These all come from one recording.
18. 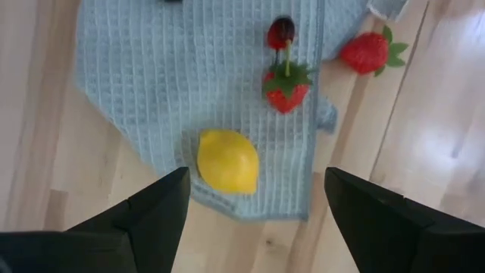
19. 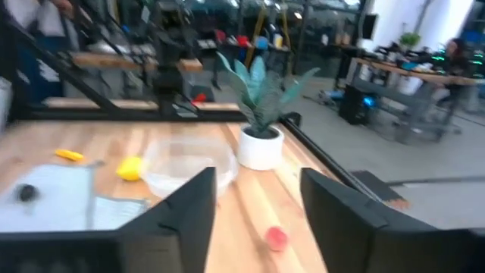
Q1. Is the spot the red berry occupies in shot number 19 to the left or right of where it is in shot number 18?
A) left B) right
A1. A)

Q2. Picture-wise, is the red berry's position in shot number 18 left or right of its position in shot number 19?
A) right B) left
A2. A)

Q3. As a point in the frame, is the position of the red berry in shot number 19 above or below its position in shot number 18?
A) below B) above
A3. A)

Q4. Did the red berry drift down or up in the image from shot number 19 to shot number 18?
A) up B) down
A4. A)

